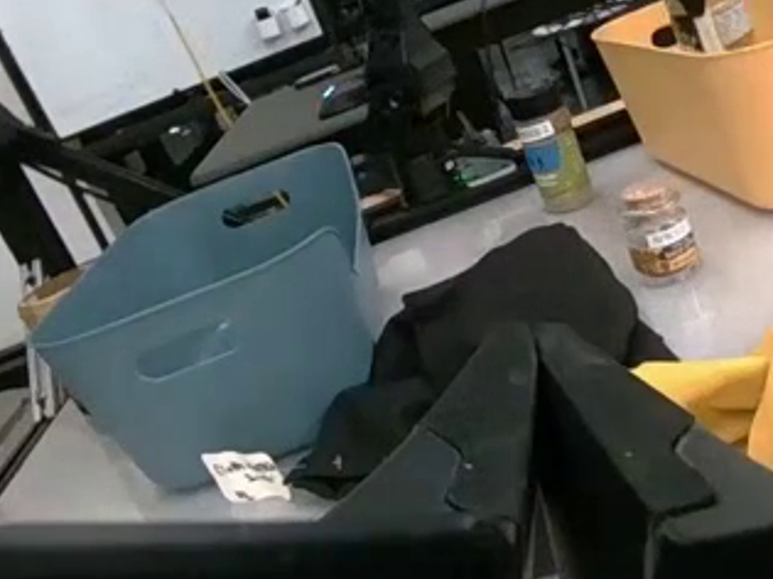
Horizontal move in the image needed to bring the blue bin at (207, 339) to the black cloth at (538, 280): right.
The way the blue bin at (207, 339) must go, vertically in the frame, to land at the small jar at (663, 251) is up.
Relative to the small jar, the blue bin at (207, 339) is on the left in the image.
